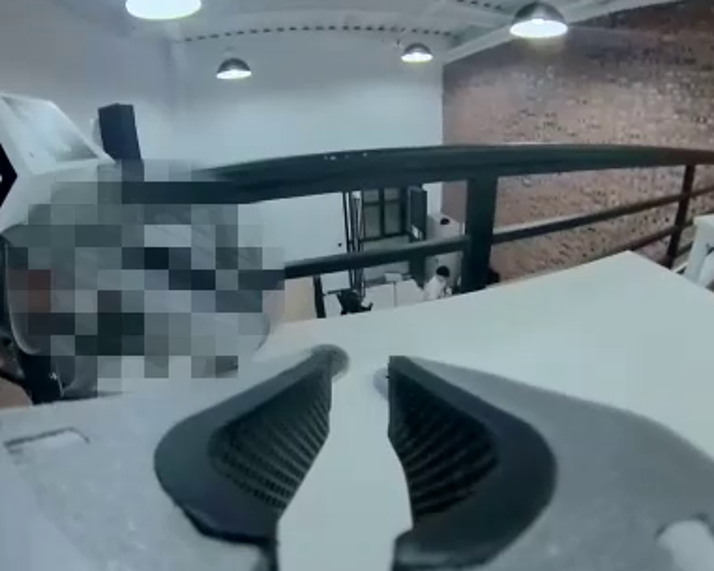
<question>Tell me how far into the scene point x=353, y=83 sits, measured from the camera. (in meters)</question>
<answer>around 4.02 m</answer>
<question>Find the depth of point x=252, y=38. (in meters)</question>
<answer>around 3.12 m</answer>
<question>Quick check: how far is point x=415, y=92 from point x=252, y=38, in meters?</question>
<answer>around 3.09 m</answer>
<question>Depth estimate for point x=473, y=161, please. (in meters)</question>
<answer>around 0.52 m</answer>
<question>Which is closer: point x=192, y=79, point x=574, y=47?</question>
<answer>point x=574, y=47</answer>
<question>Distance of point x=574, y=47 relative to point x=192, y=79, in meters?</question>
<answer>around 5.44 m</answer>
<question>In this image, which is closer: point x=375, y=474 or point x=415, y=92?</question>
<answer>point x=375, y=474</answer>
<question>Can you estimate how far point x=353, y=83 is from point x=375, y=474, in meters?</question>
<answer>around 5.21 m</answer>
